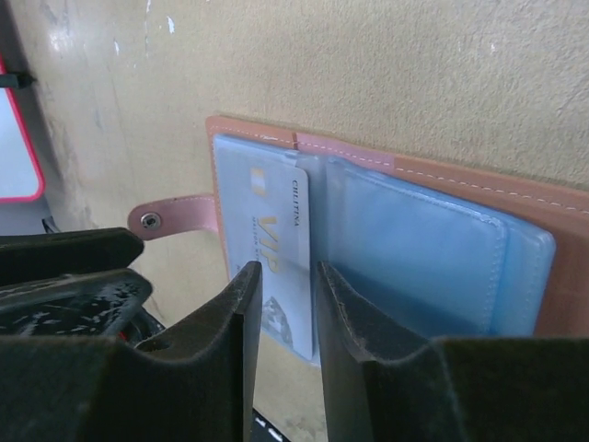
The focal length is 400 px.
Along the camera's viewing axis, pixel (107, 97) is 10.8 inches out.
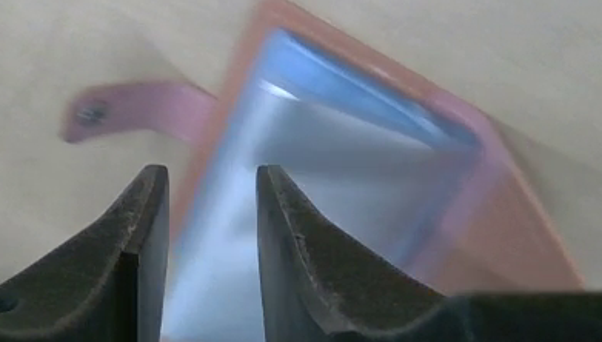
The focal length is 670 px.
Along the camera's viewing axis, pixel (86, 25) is 9.3 inches out.
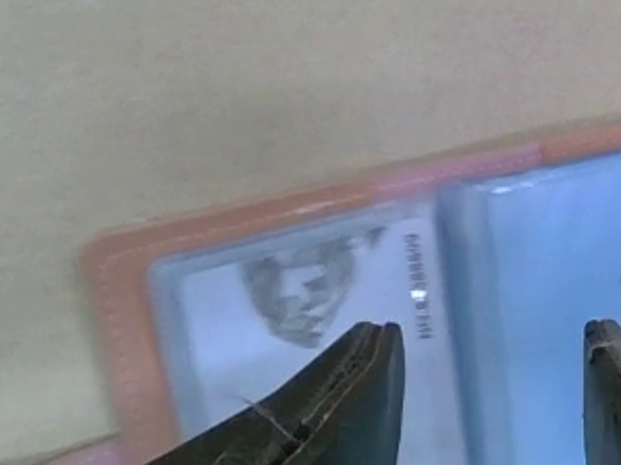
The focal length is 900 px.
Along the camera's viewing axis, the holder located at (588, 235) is 8.3 inches out.
